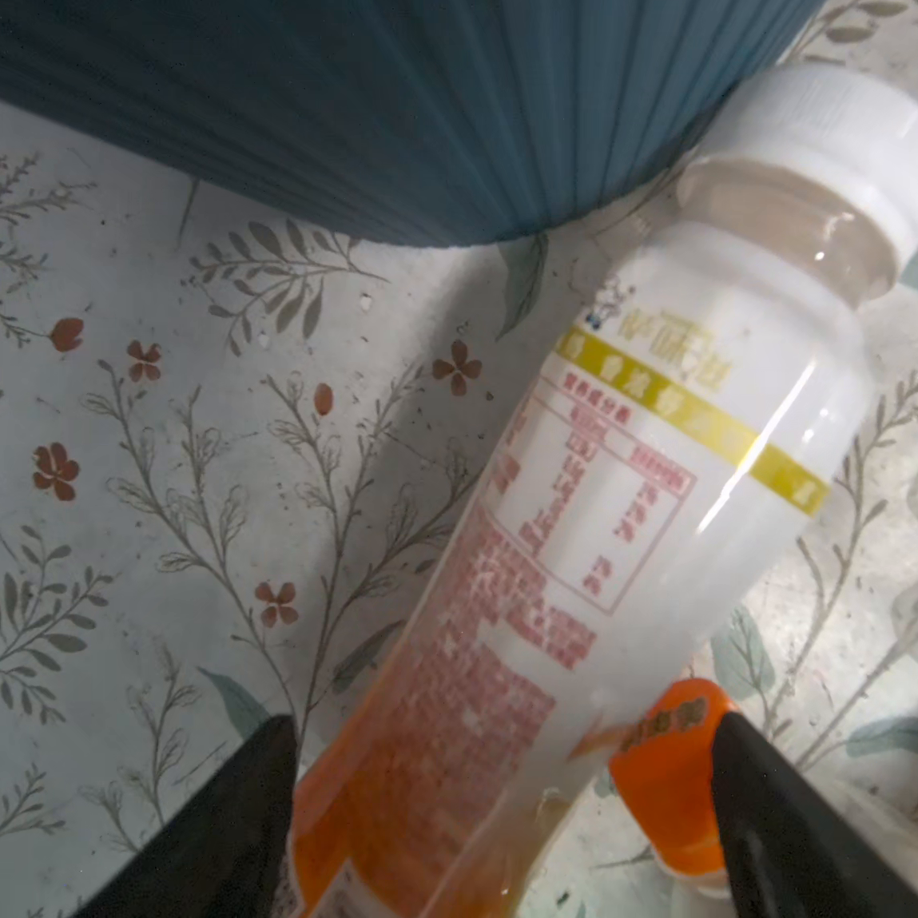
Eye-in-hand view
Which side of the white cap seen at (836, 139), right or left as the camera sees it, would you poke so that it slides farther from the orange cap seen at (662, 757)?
left
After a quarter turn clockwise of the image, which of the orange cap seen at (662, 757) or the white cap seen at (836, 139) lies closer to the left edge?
the orange cap
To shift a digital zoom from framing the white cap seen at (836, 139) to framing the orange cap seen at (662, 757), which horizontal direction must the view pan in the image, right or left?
left
